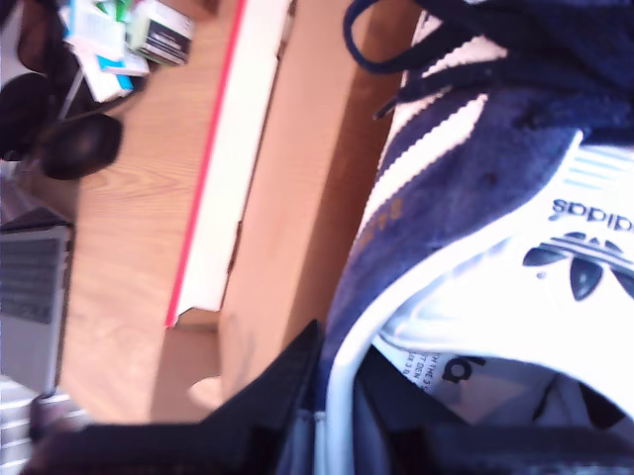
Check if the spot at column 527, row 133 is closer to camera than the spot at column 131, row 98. yep
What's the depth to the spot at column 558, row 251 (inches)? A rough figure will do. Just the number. 4
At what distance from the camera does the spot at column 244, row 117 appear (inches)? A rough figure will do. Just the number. 15
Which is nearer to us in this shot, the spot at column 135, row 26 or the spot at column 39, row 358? spot at column 135, row 26
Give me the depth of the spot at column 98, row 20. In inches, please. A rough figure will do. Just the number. 18
